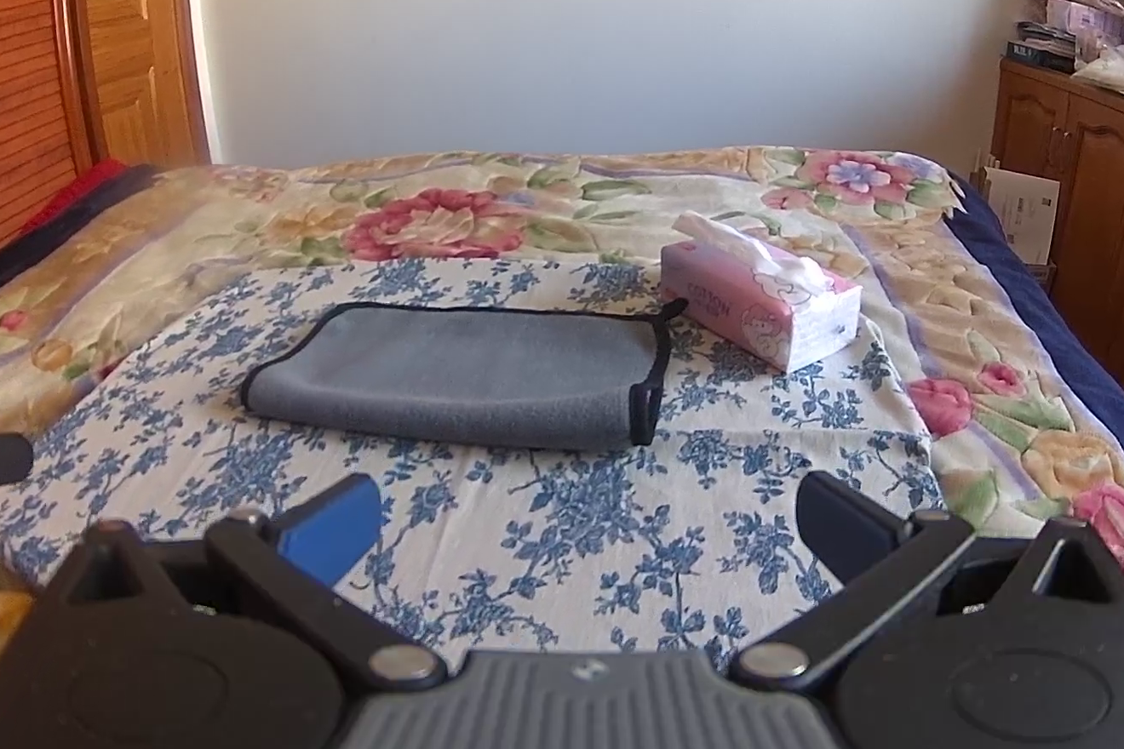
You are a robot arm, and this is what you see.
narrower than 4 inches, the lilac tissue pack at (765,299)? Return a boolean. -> True
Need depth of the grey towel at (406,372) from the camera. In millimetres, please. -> 441 millimetres
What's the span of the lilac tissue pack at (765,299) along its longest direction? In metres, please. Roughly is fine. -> 0.17 metres
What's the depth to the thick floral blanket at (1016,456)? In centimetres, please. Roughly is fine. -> 39 centimetres
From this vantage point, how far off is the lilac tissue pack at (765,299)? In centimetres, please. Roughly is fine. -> 44 centimetres
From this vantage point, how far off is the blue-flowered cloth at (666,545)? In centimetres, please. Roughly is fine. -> 31 centimetres
